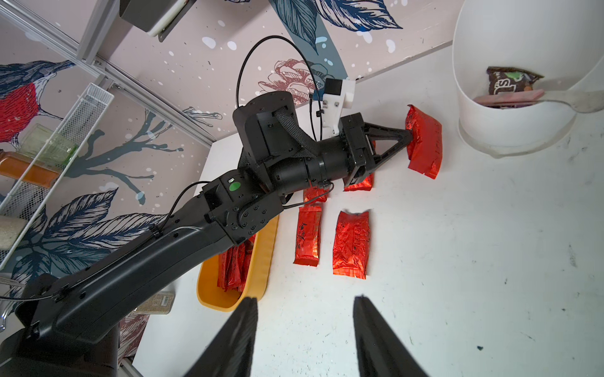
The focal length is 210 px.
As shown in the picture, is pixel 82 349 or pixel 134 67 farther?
pixel 134 67

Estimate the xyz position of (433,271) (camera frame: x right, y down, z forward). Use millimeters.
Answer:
(178, 108, 287)

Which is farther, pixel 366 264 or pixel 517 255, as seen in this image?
pixel 366 264

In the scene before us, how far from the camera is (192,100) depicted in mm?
744

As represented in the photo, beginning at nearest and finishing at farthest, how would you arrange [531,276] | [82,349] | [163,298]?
1. [82,349]
2. [531,276]
3. [163,298]

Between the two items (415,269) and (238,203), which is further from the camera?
(415,269)

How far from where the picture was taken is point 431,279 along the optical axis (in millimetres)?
285

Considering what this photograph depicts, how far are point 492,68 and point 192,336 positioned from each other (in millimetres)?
741

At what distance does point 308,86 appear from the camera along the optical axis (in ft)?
2.00

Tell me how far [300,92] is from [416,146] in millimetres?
430

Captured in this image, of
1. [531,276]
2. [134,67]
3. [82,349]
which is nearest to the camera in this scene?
[82,349]

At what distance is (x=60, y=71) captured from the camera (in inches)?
22.99

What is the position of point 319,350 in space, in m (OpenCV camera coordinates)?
(0.026, 0.240, 0.331)

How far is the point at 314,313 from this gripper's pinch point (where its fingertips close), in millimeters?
303

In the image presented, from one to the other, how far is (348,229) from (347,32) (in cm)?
41.2

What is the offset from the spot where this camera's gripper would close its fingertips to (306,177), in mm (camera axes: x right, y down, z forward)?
(4, -61, 185)

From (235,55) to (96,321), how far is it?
1.931 ft

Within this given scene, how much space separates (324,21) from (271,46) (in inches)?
5.74

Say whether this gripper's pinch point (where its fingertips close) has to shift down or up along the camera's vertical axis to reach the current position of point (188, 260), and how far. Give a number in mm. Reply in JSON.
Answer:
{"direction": "down", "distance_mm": 28}

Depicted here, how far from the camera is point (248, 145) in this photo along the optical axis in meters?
0.24

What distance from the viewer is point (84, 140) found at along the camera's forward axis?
557mm

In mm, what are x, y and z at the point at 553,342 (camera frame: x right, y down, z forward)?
(250, 146, 211)

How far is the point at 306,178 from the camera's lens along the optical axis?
11.04 inches

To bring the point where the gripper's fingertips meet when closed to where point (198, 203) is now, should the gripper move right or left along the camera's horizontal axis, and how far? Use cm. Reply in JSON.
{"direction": "left", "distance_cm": 12.4}

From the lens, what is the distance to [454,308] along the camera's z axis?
26.1 centimetres

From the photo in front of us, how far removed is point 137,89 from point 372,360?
3.029ft

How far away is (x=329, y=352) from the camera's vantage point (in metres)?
0.32
